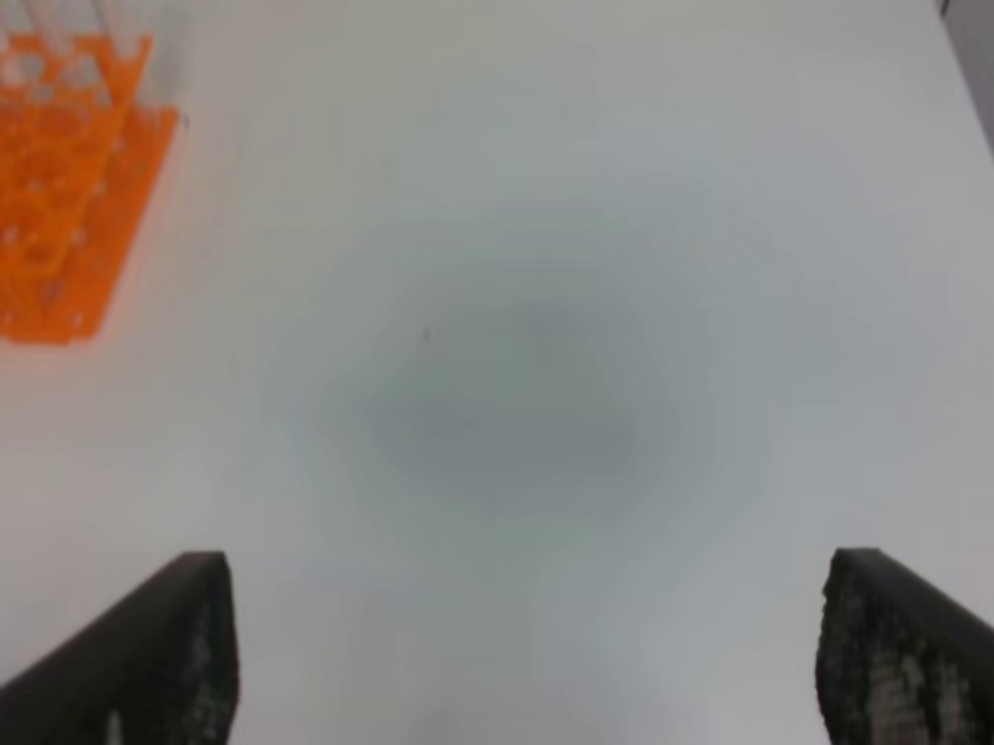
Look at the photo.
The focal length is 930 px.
### Looking at this frame, should the TCP go left to align with the rack at [62, 173]? Answer in JSON.
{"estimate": true}

### How much reach is still needed along the approach axis to get level with the rack at [62, 173]? Use cm. Answer in JSON.
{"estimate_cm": 35.6}

